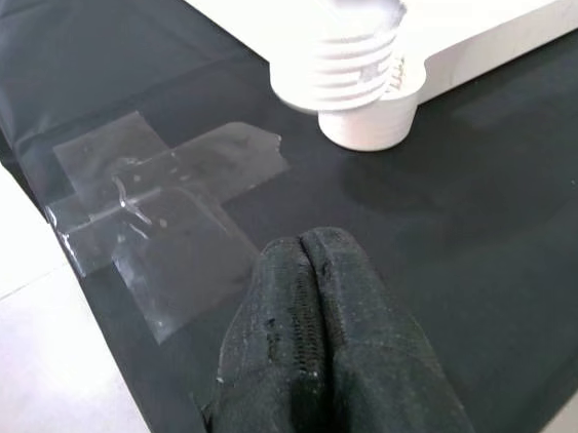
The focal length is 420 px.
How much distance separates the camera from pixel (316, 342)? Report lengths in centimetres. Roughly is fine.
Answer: 6 centimetres
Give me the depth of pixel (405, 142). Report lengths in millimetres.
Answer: 289 millimetres
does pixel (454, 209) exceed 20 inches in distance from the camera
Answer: No
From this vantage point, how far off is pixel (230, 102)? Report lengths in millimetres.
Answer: 333 millimetres
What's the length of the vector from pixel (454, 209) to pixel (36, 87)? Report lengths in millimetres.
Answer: 360 millimetres
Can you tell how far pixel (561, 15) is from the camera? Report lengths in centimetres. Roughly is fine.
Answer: 31 centimetres
